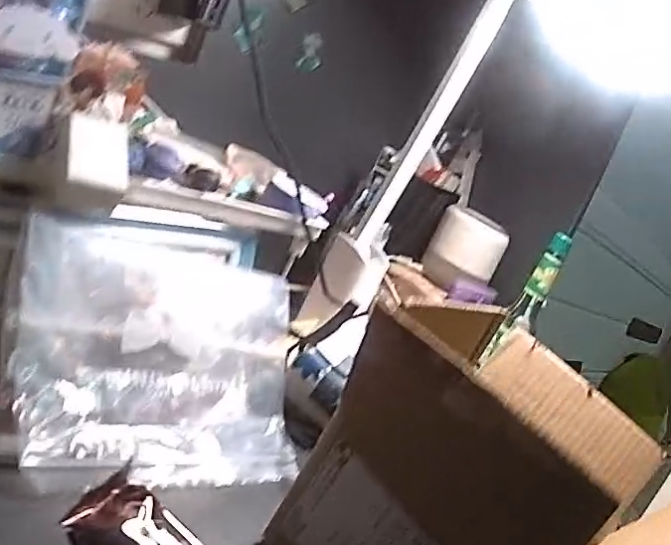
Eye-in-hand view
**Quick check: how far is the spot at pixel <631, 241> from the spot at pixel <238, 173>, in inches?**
43.6 in

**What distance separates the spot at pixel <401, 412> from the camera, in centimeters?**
29.5 cm

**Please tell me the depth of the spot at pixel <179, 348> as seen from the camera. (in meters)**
0.409 m

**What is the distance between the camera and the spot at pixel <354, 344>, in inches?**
20.7 in

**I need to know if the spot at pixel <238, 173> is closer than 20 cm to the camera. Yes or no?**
No

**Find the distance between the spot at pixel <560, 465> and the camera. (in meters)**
0.236 m

